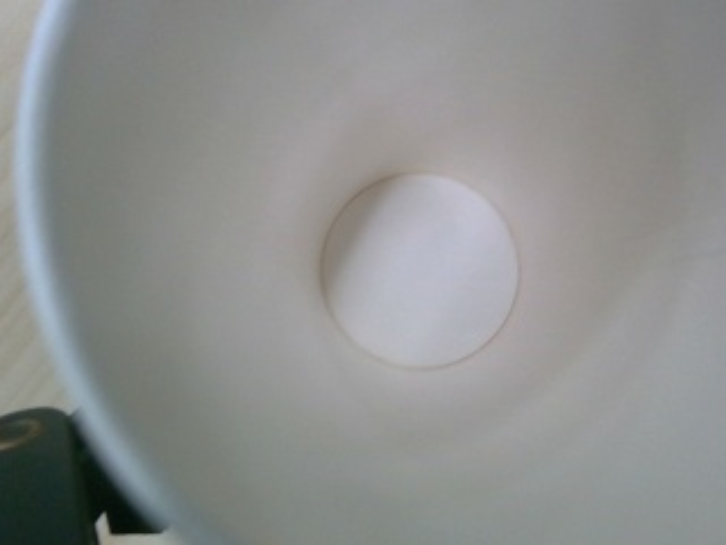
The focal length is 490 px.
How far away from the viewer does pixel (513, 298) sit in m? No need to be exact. 0.14
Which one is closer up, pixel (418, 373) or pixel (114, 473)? pixel (114, 473)
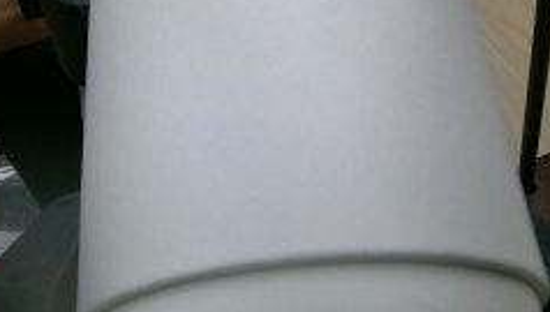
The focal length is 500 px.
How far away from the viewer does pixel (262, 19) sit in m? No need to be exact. 0.06
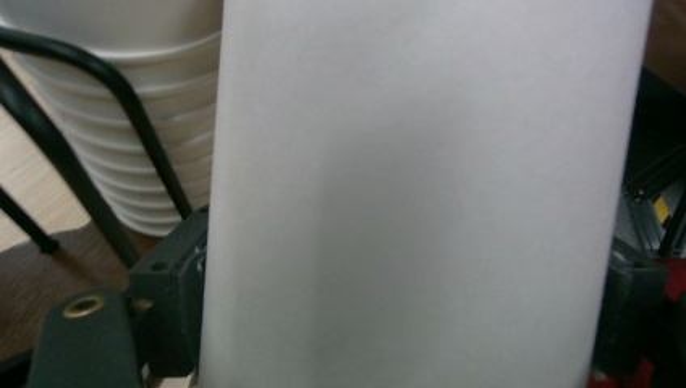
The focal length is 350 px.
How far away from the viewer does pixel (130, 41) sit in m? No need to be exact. 0.11
